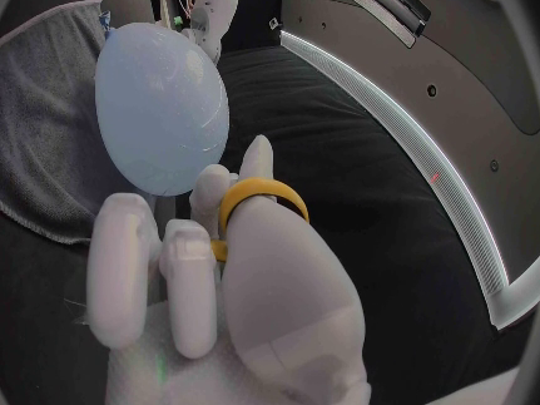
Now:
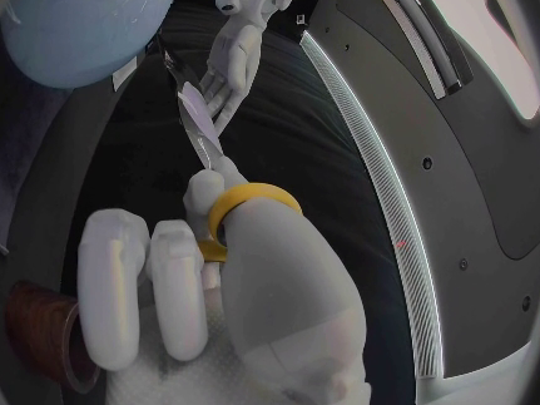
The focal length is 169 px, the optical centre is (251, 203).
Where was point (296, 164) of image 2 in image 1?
[319, 158]
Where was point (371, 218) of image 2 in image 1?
[399, 169]
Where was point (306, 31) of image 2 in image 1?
[282, 31]
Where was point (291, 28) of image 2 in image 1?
[268, 36]
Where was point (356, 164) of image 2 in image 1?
[370, 127]
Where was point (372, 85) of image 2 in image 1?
[358, 47]
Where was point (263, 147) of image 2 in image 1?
[287, 158]
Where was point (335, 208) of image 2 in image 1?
[364, 178]
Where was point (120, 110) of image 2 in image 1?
hidden
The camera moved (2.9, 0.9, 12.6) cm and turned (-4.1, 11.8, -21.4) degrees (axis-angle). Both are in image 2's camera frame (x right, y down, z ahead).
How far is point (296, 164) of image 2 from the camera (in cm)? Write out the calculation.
In image 1: (319, 158)
Lens distortion: too large to triangulate
Depth by eye ~ 99.4 cm
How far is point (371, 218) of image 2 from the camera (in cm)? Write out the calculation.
In image 1: (399, 169)
Lens distortion: too large to triangulate
Depth by eye ~ 112.4 cm
